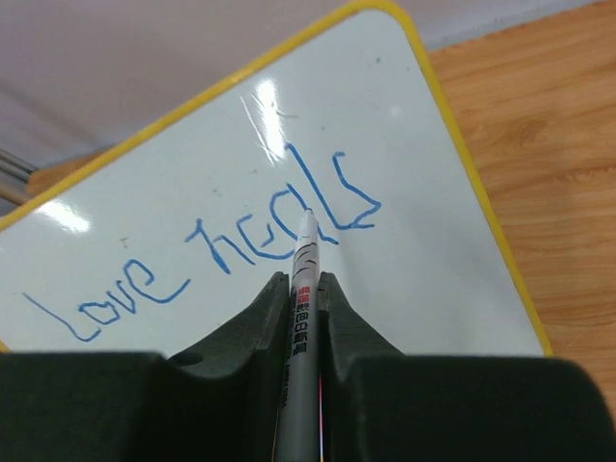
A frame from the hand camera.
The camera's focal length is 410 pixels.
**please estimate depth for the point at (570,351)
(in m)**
Roughly 0.304m from the viewpoint.

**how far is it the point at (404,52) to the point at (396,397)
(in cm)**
~20.5cm

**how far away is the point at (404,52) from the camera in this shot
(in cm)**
I'd say 20.5cm.

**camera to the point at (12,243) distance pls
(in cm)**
Its depth is about 27.5cm.

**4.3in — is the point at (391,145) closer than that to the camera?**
Nope

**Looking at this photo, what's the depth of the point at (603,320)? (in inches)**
Somewhere near 11.9in.

